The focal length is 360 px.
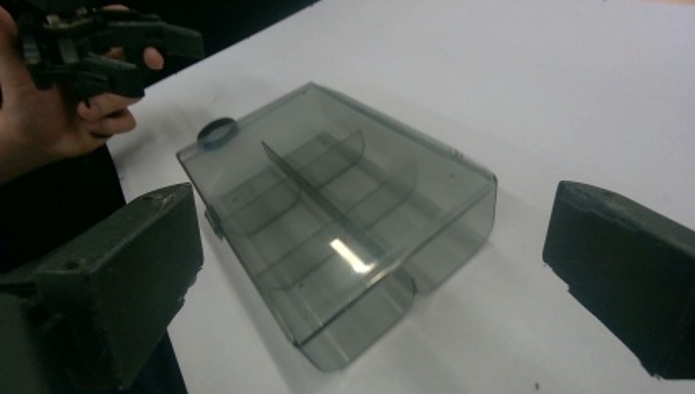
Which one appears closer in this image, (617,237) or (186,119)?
(617,237)

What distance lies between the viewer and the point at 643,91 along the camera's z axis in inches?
10.22

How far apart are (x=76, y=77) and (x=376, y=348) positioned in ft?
1.022

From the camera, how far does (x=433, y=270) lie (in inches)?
7.90

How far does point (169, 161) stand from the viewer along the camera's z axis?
0.360 m

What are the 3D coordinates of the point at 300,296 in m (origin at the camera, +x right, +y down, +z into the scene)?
(-0.027, 0.058, 0.210)

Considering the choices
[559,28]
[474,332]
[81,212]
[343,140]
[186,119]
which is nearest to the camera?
[474,332]

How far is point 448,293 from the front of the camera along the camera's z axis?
190 millimetres

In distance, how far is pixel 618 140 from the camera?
9.19 inches

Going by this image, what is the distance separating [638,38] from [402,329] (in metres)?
0.326

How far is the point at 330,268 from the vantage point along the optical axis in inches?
8.59

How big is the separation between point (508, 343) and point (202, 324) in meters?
0.171

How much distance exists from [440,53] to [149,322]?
37.3 centimetres

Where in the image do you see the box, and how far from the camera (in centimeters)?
(335,215), 24.7 centimeters

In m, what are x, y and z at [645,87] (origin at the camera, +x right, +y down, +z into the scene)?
(0.221, -0.081, 0.261)

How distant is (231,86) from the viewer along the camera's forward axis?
0.445 metres

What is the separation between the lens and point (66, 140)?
338 mm

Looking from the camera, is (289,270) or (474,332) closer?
(474,332)
